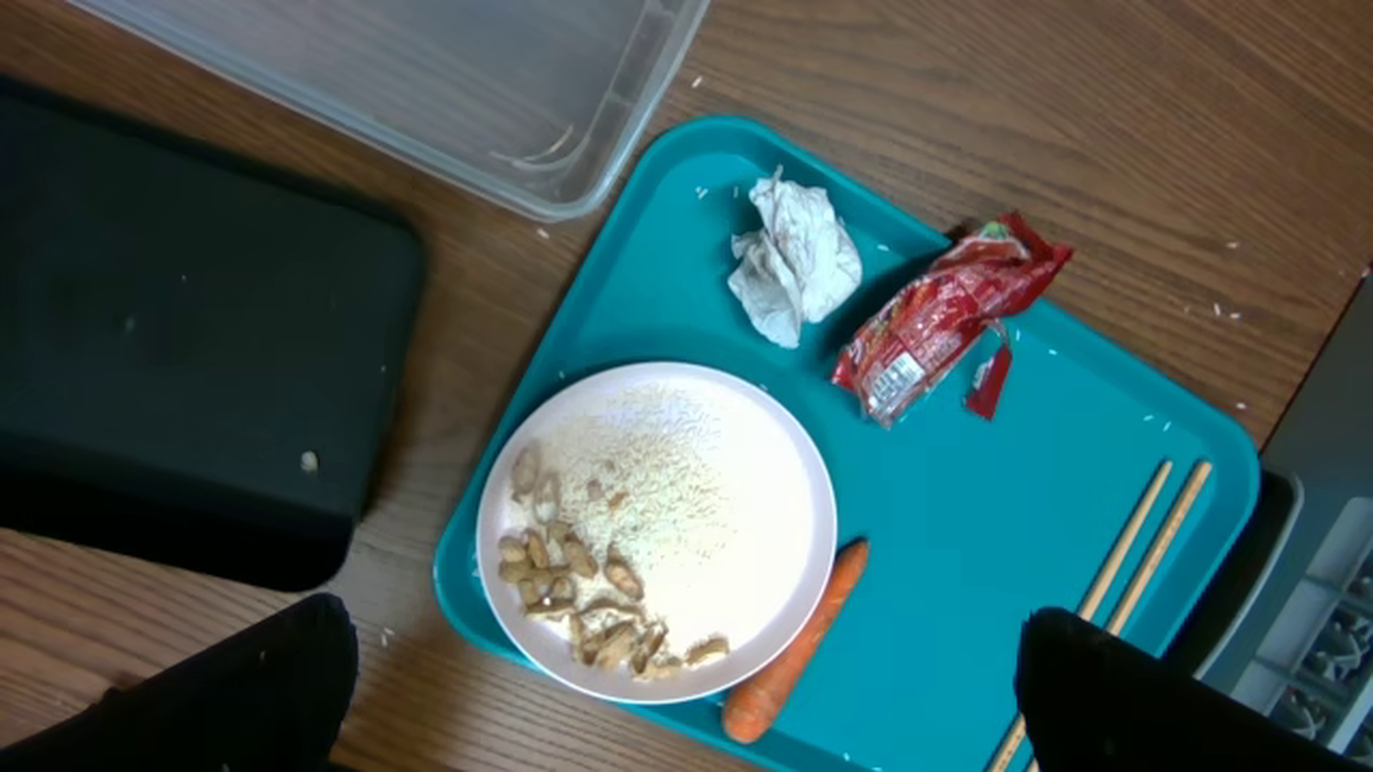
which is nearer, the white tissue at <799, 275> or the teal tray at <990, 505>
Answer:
The white tissue.
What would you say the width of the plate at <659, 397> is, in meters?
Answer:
0.186 m.
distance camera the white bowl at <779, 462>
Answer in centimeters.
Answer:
37.0 cm.
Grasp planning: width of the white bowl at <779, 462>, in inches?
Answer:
7.3 in.
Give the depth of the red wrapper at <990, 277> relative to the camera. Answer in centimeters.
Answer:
35.1 cm.
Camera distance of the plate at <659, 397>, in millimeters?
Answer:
358 mm.
